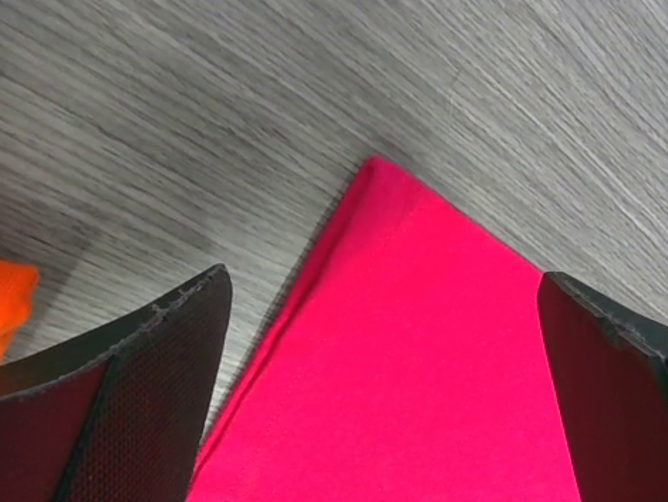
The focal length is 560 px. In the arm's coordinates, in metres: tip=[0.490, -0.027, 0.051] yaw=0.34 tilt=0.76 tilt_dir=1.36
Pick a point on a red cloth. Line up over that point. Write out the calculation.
Red cloth: pixel (390, 424)
Where the gripper would land: (342, 247)
Offset right in the picture ≈ 0.018 m
Offset up in the picture ≈ -0.072 m
Picture right, in the arm's axes = (cos(yaw), sin(yaw)) = (cos(0.34), sin(0.34)) = (0.943, 0.333)
Picture up, in the arm's axes = (-sin(yaw), cos(yaw)) = (-0.333, 0.943)
Move = offset right × picture right + offset up × picture up = 0.018 × (0.943, 0.333) + (-0.072) × (-0.333, 0.943) = (0.041, -0.062) m
Target = tip + move = (0.490, -0.027) + (0.041, -0.062) = (0.531, -0.089) m
Length of the move = √(0.041² + (-0.062)²) = 0.074 m
Lined up before the move (within 0.02 m)? 0.074 ≥ 0.02, so no
